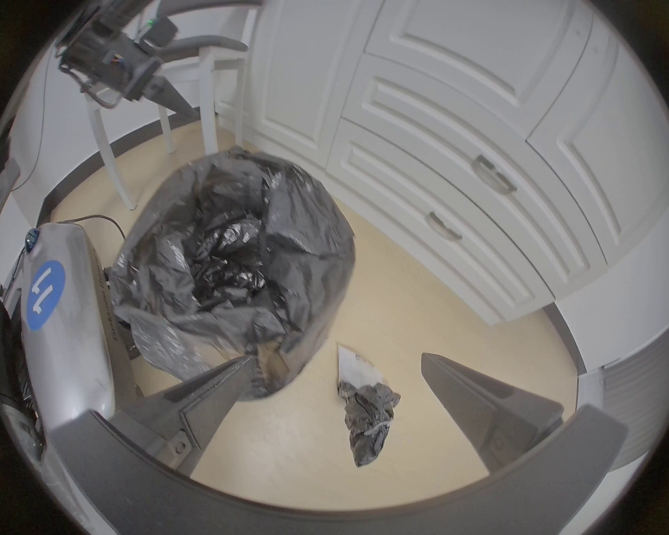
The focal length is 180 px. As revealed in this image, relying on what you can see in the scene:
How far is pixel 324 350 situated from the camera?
1.186ft

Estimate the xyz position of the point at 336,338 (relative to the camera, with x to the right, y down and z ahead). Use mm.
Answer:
(4, 156, 381)

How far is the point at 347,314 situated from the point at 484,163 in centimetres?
45.5

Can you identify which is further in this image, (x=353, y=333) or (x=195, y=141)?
(x=195, y=141)

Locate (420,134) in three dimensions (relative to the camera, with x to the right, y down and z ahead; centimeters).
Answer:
(19.2, -29.8, 32.6)

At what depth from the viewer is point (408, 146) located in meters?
0.360

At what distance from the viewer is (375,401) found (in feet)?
0.655

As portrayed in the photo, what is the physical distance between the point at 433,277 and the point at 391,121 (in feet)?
1.541

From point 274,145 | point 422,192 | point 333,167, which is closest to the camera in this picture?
point 422,192

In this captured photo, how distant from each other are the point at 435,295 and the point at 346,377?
37.9 cm

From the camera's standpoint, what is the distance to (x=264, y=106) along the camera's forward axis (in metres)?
0.504

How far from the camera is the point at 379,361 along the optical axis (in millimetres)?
377

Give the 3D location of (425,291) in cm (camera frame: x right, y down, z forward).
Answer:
(27.6, 7.2, 51.1)

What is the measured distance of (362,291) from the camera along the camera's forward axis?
45.8 cm

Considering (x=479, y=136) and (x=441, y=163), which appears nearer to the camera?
(x=479, y=136)

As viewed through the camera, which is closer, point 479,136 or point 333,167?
point 479,136

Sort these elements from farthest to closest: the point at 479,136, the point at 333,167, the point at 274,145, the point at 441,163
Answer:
the point at 274,145 > the point at 333,167 > the point at 441,163 > the point at 479,136

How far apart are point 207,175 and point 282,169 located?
0.096 meters

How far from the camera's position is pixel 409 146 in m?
0.358

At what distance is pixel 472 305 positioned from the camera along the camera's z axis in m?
0.517

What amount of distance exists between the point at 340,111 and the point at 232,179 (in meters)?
0.391

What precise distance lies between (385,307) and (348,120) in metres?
0.506

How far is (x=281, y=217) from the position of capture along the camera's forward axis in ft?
0.635
